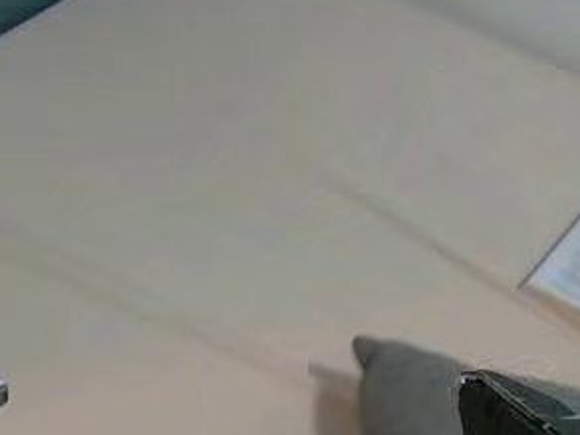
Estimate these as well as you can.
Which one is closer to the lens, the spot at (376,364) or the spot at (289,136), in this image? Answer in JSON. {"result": "spot at (376,364)"}
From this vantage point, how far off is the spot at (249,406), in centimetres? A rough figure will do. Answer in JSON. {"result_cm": 55}
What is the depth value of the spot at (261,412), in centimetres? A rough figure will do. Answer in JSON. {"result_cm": 55}
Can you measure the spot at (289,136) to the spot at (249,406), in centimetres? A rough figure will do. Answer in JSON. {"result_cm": 32}
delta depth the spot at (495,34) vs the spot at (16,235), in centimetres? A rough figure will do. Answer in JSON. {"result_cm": 38}
